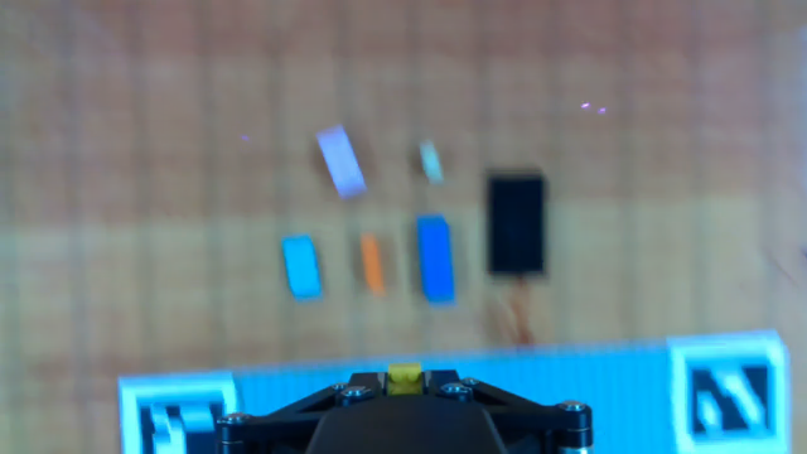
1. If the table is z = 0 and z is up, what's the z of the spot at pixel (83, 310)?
0.0 centimetres
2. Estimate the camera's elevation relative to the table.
33.1 centimetres
